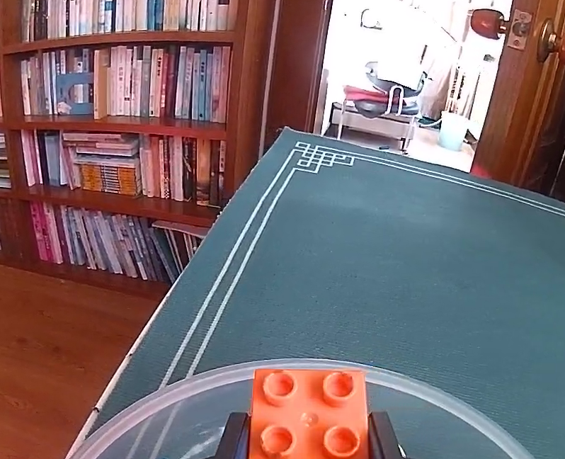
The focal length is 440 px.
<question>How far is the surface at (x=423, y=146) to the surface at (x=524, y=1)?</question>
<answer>Straight line: 10.0 ft.</answer>
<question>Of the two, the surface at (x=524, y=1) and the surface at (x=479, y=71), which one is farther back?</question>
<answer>I think the surface at (x=479, y=71).</answer>
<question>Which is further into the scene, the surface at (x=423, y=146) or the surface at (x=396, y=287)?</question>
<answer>It's the surface at (x=423, y=146).</answer>
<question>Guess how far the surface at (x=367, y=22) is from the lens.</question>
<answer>Roughly 12.7 ft from the viewpoint.</answer>
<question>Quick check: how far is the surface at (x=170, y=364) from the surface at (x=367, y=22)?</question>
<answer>approx 14.1 ft</answer>
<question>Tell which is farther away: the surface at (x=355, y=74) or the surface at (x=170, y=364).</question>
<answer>The surface at (x=355, y=74) is the farther one.</answer>
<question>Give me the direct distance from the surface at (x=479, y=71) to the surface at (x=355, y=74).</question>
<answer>~5.0 ft</answer>
